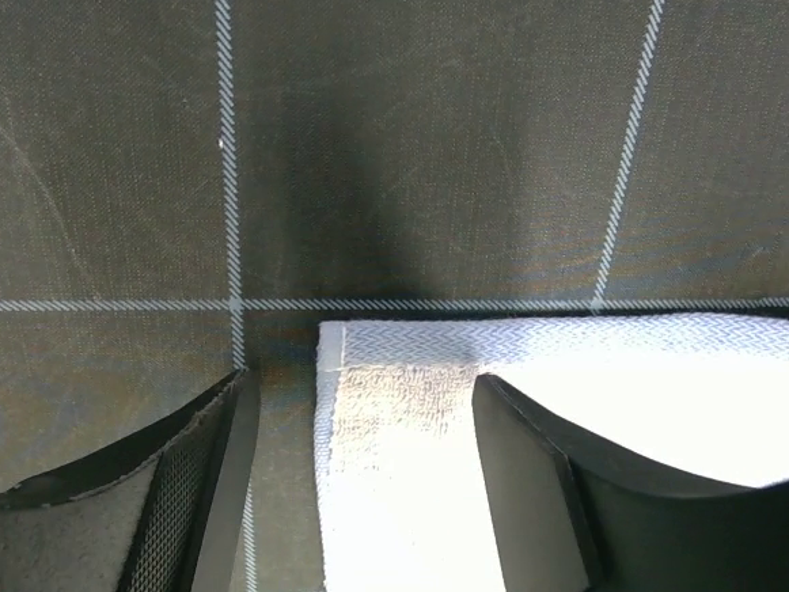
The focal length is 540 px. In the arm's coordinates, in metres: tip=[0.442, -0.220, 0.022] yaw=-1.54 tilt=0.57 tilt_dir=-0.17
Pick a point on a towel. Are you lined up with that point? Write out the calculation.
Towel: pixel (700, 393)
Where the gripper would land: (364, 381)
Offset right in the picture ≈ 0.107 m
Offset up in the picture ≈ -0.009 m
Picture right, in the arm's axes = (cos(yaw), sin(yaw)) = (cos(-1.54), sin(-1.54)) = (0.031, -1.000)
Picture up, in the arm's axes = (-sin(yaw), cos(yaw)) = (1.000, 0.031)
Move = offset right × picture right + offset up × picture up = 0.107 × (0.031, -1.000) + (-0.009) × (1.000, 0.031) = (-0.006, -0.107) m
Goal = tip + move = (0.442, -0.220) + (-0.006, -0.107) = (0.436, -0.327) m
Length of the move = √((-0.006)² + (-0.107)²) = 0.107 m
Lined up (within 0.02 m)? 0.107 ≥ 0.02, so no
